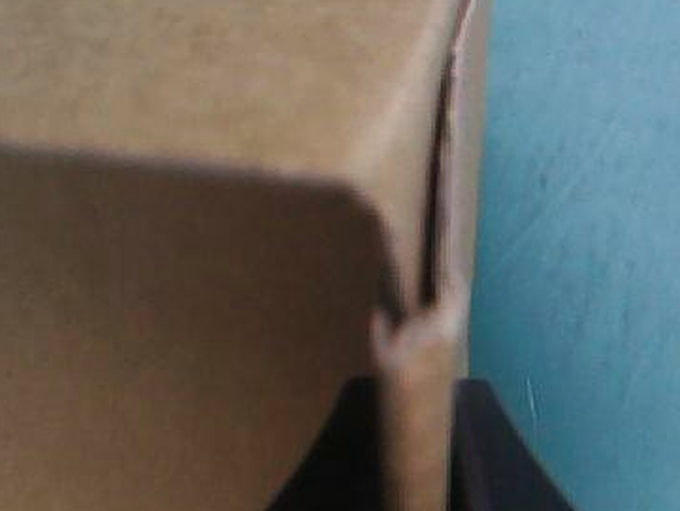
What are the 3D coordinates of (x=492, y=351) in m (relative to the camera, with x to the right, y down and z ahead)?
(0.038, 0.024, 0.233)

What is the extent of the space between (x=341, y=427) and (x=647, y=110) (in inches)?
6.10

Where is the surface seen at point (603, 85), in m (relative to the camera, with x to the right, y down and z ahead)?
(0.067, -0.043, 0.230)

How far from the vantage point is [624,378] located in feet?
0.746

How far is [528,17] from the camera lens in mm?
234

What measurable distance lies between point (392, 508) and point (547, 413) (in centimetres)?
14.9

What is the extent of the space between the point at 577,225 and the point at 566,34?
49 mm

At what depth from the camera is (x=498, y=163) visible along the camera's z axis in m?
0.234

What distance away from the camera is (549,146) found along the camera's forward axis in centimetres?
23.2

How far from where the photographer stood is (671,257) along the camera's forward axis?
0.741 feet

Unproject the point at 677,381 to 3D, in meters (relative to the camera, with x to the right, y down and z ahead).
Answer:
(0.082, 0.031, 0.225)

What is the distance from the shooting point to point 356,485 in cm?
9.3

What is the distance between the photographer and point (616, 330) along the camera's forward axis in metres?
0.228

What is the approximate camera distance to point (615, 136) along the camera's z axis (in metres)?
0.229

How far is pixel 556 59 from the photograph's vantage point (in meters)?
0.232
